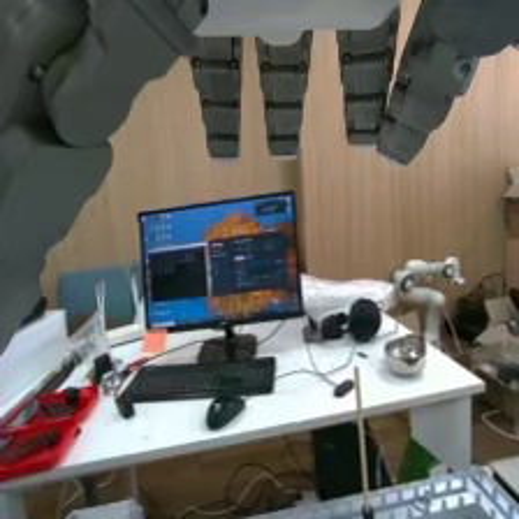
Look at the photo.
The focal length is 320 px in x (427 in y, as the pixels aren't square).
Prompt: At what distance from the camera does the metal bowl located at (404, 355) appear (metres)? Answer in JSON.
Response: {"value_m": 0.854}

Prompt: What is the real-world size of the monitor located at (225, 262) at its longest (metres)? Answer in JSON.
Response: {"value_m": 0.533}

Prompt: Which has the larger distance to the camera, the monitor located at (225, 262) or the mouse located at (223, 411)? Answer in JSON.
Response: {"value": "monitor"}

